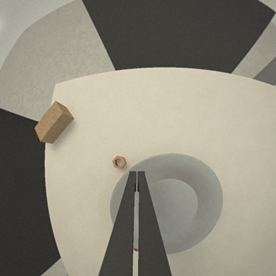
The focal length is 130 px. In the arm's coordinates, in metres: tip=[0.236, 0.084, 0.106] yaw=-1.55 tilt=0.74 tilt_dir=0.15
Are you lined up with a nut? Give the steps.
Nut: pixel (115, 162)
Spot straight below the gripper: (140, 171)
Error right in the image ~ -0.035 m
Error up in the image ~ 0.010 m
Image right, in the arm's axes = (cos(yaw), sin(yaw)) = (cos(-1.55), sin(-1.55)) = (0.021, -1.000)
Image up, in the arm's axes = (-sin(yaw), cos(yaw)) = (1.000, 0.021)
Move = error right * image right + error up * image up = -0.035 * (0.021, -1.000) + 0.010 * (1.000, 0.021) = (0.009, 0.035) m
New position = tip + move = (0.236, 0.084) + (0.009, 0.035) = (0.245, 0.119) m
Distance to move = sqrt(0.009**2 + 0.035**2) = 0.036 m
Lined up (within 0.02 m)? 0.036 >= 0.02, so no
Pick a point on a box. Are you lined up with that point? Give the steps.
Box: pixel (53, 123)
Spot straight below the gripper: (140, 171)
Error right in the image ~ -0.128 m
Error up in the image ~ 0.063 m
Image right, in the arm's axes = (cos(yaw), sin(yaw)) = (cos(-1.55), sin(-1.55)) = (0.021, -1.000)
Image up, in the arm's axes = (-sin(yaw), cos(yaw)) = (1.000, 0.021)
Move = error right * image right + error up * image up = -0.128 * (0.021, -1.000) + 0.063 * (1.000, 0.021) = (0.060, 0.129) m
New position = tip + move = (0.236, 0.084) + (0.060, 0.129) = (0.296, 0.213) m
Distance to move = sqrt(0.060**2 + 0.129**2) = 0.142 m
Lined up (within 0.02 m)? 0.142 >= 0.02, so no
